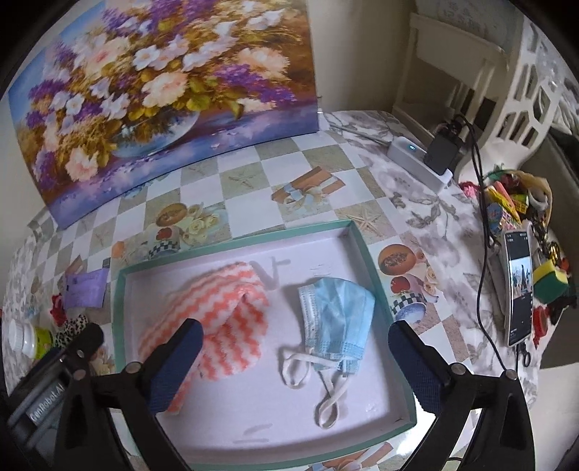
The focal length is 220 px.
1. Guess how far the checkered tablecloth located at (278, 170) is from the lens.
about 0.314 metres
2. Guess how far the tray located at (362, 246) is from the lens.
about 0.232 metres
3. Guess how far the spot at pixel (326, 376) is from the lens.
about 0.193 metres
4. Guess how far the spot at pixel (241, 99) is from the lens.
about 0.283 metres
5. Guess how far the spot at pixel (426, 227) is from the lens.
about 0.272 metres
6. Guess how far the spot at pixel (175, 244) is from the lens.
about 0.263 metres
